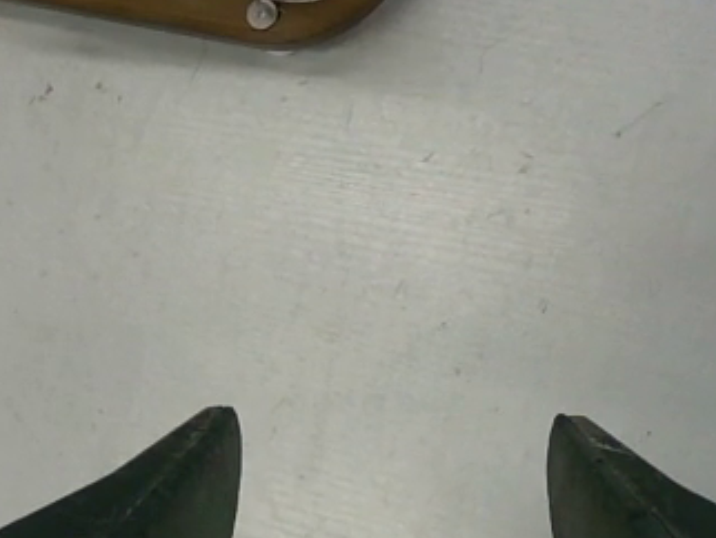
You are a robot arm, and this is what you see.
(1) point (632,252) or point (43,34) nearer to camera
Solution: Point (632,252)
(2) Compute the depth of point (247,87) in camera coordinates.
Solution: 35.7 cm
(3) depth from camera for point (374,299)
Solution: 33.7 cm
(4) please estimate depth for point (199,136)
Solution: 36.1 cm
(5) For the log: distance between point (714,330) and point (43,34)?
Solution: 29.7 cm
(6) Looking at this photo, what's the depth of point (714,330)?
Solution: 30.3 cm
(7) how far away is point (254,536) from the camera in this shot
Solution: 34.1 cm
